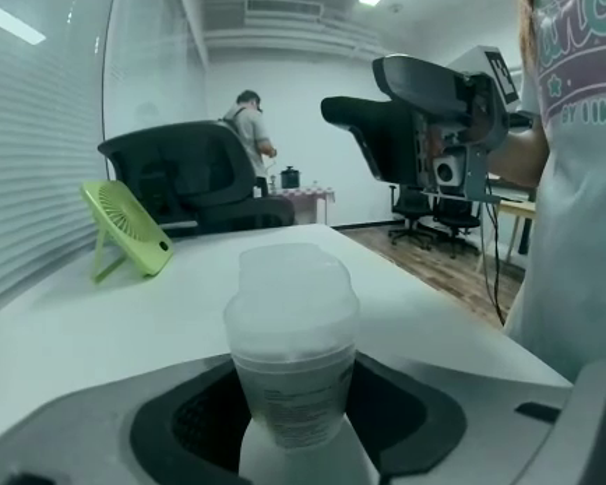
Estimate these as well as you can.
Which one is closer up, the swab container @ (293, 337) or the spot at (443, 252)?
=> swab container @ (293, 337)
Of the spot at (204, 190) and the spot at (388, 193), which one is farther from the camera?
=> spot at (388, 193)
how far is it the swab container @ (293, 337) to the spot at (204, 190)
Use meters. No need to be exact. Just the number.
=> 0.4
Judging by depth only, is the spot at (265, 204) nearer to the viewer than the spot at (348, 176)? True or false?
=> true
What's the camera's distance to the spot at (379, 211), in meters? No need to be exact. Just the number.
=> 3.3
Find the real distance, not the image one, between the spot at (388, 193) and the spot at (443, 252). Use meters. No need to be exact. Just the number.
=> 1.3
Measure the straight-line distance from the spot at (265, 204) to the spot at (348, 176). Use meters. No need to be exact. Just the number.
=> 2.8
